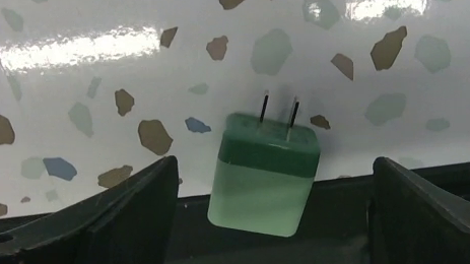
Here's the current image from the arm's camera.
end effector approach offset of the green plug: 1.0 cm.
the green plug lateral offset relative to the gripper: 0.3 cm left.
